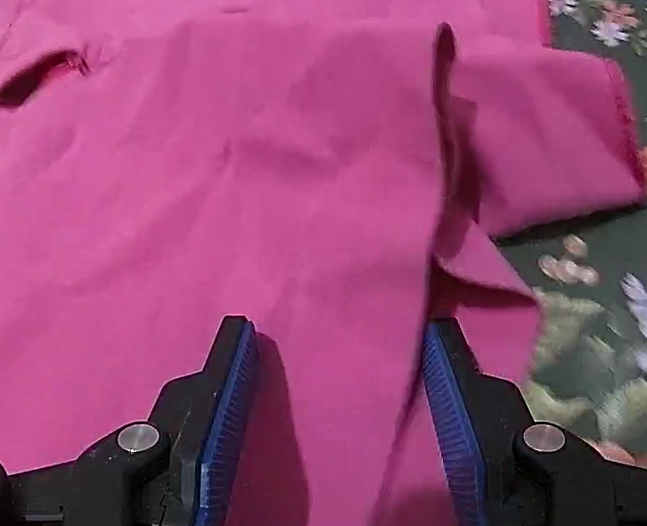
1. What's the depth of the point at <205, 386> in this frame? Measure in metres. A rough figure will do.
0.09 m.
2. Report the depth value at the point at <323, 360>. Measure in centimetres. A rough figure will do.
12 cm.
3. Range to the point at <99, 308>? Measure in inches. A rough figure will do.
5 in.
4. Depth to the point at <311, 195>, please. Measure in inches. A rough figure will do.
5 in.
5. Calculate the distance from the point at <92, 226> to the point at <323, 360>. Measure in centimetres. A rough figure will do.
8 cm.
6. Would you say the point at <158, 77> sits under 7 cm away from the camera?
No.
